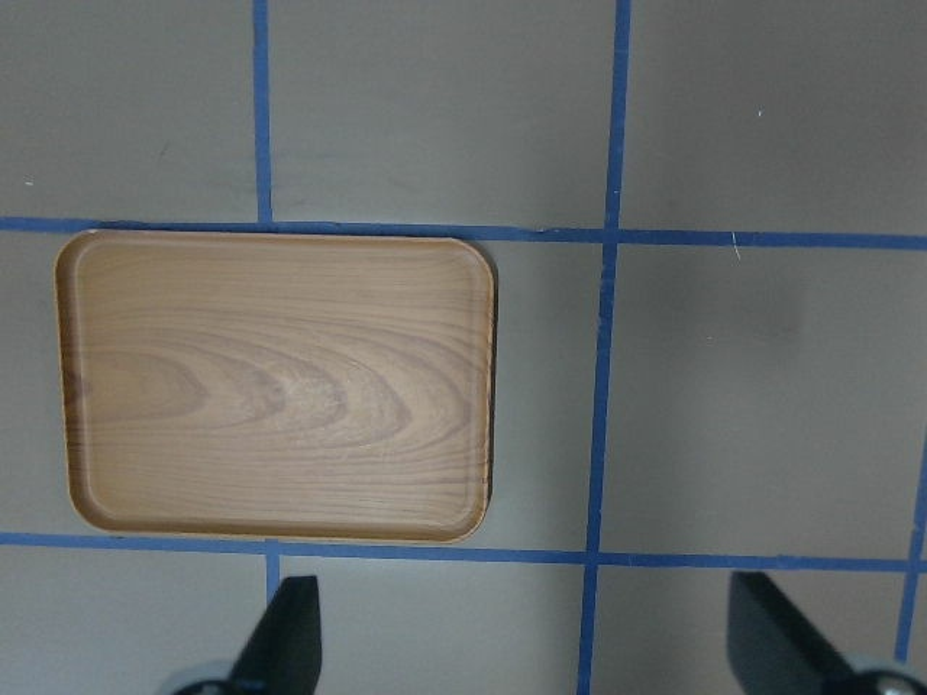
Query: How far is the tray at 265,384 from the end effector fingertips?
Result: 0.367 metres
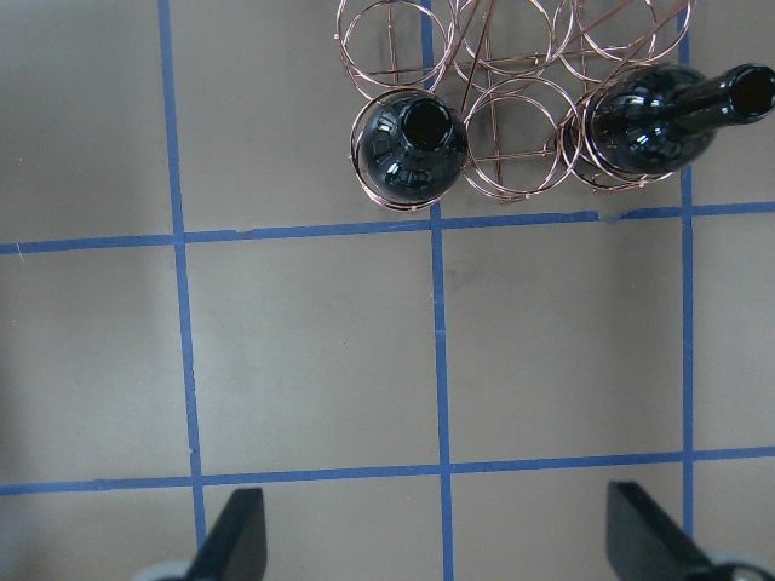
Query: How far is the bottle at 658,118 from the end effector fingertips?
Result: 0.295 metres
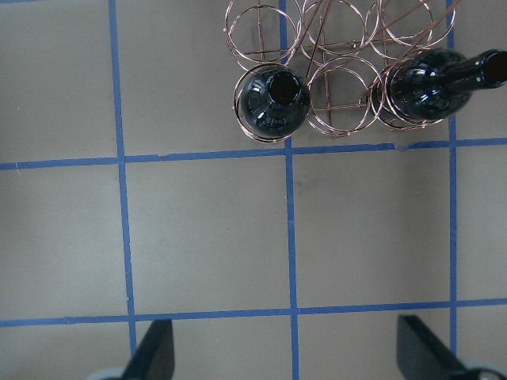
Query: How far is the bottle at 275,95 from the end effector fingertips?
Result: 0.175 metres
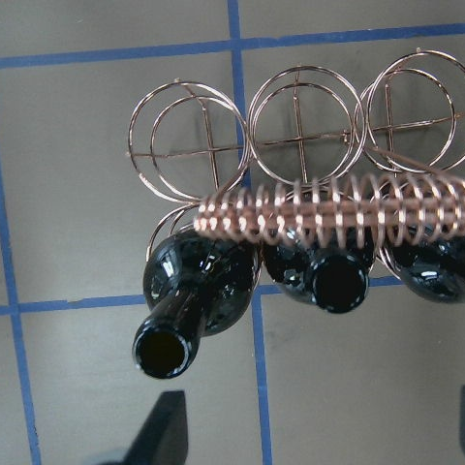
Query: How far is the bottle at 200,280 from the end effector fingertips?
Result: 0.110 metres
